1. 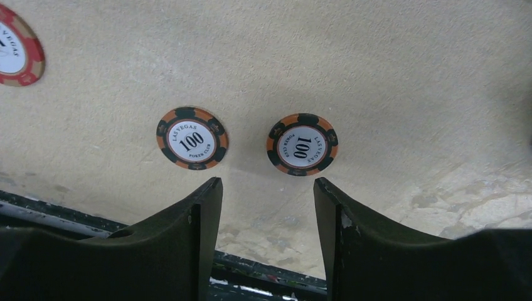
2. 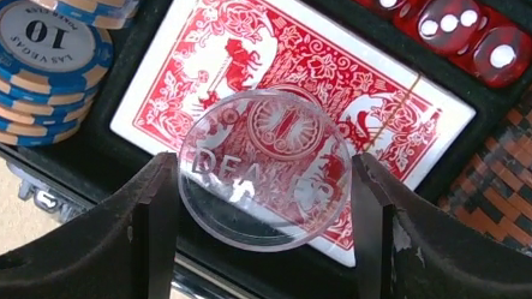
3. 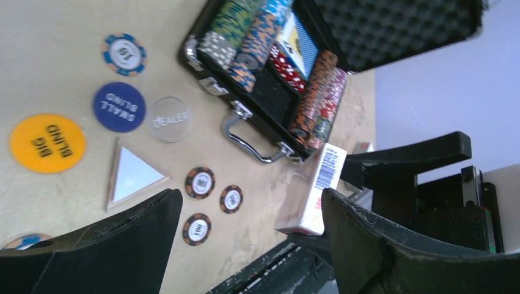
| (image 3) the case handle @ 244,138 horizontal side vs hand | left |
